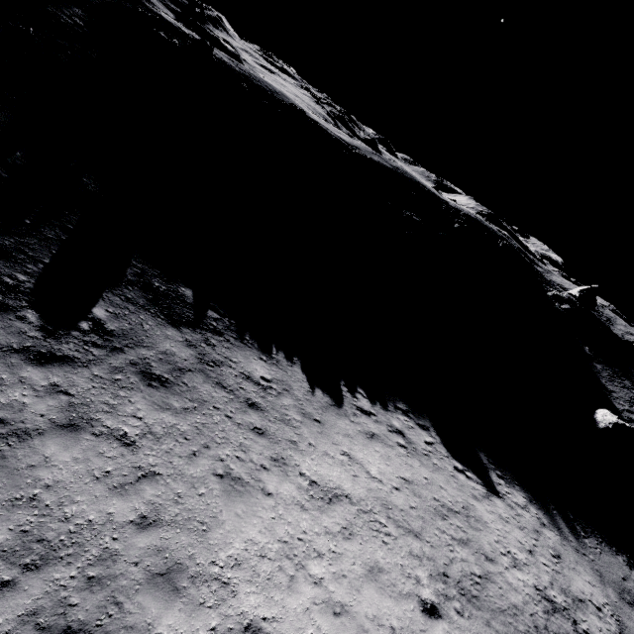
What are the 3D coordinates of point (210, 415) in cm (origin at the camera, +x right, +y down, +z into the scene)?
(-343, 317, 1021)

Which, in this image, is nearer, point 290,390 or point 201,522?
point 201,522

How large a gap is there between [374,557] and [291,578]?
2.97 meters

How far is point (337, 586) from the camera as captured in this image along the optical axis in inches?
334

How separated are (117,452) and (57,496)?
1386 millimetres

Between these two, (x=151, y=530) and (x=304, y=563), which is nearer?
(x=151, y=530)

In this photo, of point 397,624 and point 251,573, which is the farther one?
point 397,624

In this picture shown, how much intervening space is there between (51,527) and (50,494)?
66 centimetres

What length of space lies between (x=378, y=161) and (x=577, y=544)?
129ft

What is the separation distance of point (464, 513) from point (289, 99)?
134 feet

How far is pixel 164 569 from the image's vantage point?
6.95 m

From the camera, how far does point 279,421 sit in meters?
11.6

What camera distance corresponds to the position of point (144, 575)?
6703mm

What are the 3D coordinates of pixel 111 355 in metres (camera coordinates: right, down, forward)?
(-6.33, 1.17, 9.77)

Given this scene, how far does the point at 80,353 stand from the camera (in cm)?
925

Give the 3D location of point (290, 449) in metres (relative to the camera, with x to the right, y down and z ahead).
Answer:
(-0.91, 4.60, 11.03)

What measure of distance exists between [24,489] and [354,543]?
8.53 meters

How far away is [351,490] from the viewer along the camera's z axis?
11086 millimetres

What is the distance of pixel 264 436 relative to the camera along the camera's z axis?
10789mm

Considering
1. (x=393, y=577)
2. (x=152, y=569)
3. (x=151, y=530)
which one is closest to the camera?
(x=152, y=569)

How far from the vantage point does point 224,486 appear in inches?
350

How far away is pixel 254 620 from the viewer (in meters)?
7.09

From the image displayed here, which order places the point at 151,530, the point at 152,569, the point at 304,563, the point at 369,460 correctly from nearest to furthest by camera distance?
the point at 152,569, the point at 151,530, the point at 304,563, the point at 369,460
